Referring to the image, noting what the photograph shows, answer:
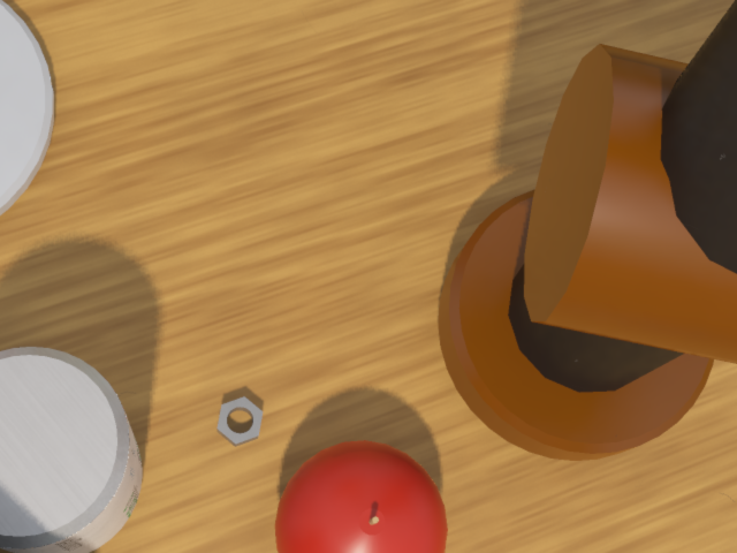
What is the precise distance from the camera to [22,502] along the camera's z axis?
430 mm

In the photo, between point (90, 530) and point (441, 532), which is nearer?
point (90, 530)

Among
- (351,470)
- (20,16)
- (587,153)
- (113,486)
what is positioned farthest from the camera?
(20,16)

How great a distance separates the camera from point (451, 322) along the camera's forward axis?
1.810 feet

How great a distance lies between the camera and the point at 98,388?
1.457ft

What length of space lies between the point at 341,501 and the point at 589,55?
0.665 ft

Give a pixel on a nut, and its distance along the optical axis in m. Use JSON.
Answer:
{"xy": [243, 407], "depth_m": 0.550}

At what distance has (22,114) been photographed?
1.868 feet

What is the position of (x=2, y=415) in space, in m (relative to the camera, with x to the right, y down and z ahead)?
(-0.134, 0.051, 0.437)

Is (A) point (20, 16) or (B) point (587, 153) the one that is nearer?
(B) point (587, 153)

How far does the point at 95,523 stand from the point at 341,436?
14.7cm

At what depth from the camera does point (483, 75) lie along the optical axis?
2.045 feet

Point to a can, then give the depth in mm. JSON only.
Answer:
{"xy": [32, 453], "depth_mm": 435}

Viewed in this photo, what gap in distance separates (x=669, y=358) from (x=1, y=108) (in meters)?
0.33

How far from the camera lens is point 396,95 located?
0.61m

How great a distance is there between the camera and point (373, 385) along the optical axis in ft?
1.87

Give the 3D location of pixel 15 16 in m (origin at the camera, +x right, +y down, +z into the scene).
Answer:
(-0.172, -0.127, 0.584)

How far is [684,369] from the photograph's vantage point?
55.7 centimetres
